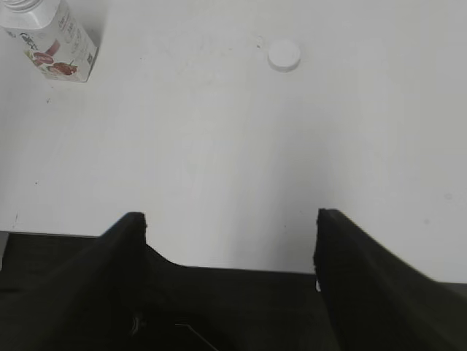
Confirm or deny: the round white cap near (284, 51) is wider than 2 cm. Answer yes or no.
Yes.
Depth of the bottle near (54, 40) from the viewer, in centimeters? Tell me briefly.
Roughly 38.8 cm.
Give the depth of the round white cap near (284, 51) relative to the camera. [centimeters] Tell me briefly.
Looks like 44.7 cm.
